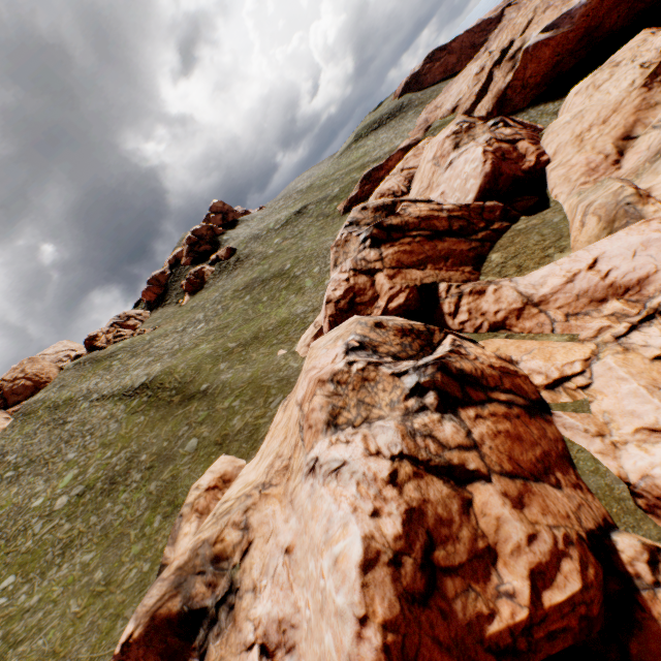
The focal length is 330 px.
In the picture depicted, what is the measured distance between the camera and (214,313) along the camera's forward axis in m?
48.7

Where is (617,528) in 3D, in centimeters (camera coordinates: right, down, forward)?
(906, 626, 1045)

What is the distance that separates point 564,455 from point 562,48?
4735 cm

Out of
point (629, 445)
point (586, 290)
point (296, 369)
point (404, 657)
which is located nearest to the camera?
point (404, 657)

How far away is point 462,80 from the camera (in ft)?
190

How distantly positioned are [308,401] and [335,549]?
6.76 metres

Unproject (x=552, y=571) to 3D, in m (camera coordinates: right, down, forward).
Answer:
(5.70, 6.21, 8.51)

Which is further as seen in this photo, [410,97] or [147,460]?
[410,97]

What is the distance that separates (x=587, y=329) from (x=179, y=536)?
23.0m

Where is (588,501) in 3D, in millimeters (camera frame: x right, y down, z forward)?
(8491, 5632, 10891)

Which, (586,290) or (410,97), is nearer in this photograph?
(586,290)

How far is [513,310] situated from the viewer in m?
18.5

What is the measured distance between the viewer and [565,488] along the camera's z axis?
1094cm

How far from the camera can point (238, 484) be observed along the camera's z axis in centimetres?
1938

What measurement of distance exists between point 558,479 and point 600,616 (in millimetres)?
3537

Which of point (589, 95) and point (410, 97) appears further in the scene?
point (410, 97)

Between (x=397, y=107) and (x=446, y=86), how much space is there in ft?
39.5

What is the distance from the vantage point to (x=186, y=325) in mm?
50125

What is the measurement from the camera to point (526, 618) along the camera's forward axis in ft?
26.4

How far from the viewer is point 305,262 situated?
43281 millimetres

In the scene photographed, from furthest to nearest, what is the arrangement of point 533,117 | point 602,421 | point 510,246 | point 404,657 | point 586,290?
point 533,117, point 510,246, point 586,290, point 602,421, point 404,657

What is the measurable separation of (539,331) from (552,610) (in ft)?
41.9

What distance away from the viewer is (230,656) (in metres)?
11.7
